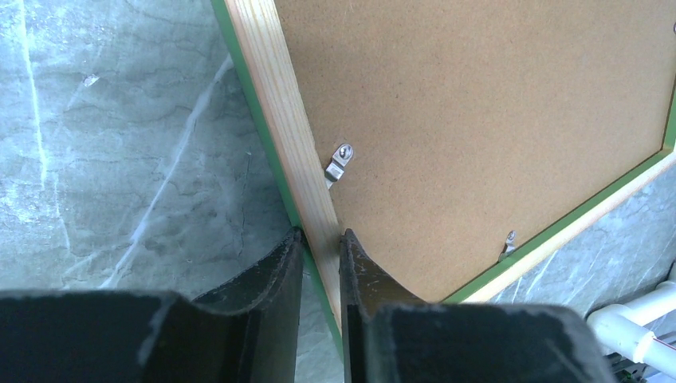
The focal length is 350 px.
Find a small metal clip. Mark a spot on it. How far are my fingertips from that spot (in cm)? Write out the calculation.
Where the fingertips would meet: pixel (322, 234), depth: about 14.9 cm
Small metal clip: pixel (343, 155), depth: about 15.1 cm
Forward = object depth - fingertip depth = 15.1 - 14.9 = 0.2 cm
Right of the fingertips: about 0.9 cm
Down from the fingertips: about -3.4 cm
Total distance = sqrt(forward^2 + right^2 + down^2) = sqrt(0.2^2 + 0.9^2 + (-3.4)^2) = 3.5 cm
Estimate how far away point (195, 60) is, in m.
0.119
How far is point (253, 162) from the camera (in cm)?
14.0
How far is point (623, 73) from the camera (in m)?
0.232
